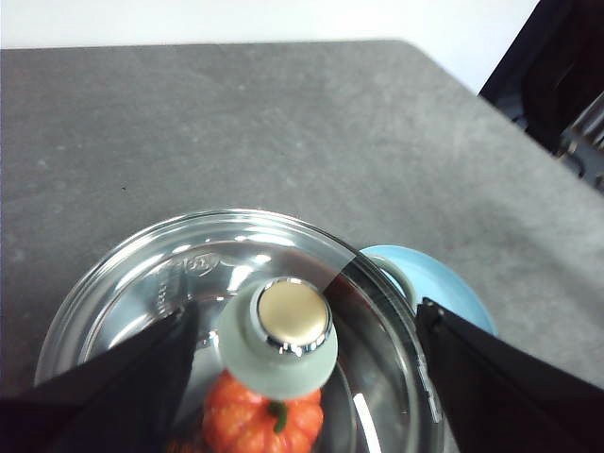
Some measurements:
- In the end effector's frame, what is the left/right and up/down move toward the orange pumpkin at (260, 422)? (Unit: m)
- 0.031 m to the left; 0.139 m down
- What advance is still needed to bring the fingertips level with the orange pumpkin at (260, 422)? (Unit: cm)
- 10.5 cm
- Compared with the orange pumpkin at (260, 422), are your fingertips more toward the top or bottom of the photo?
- top
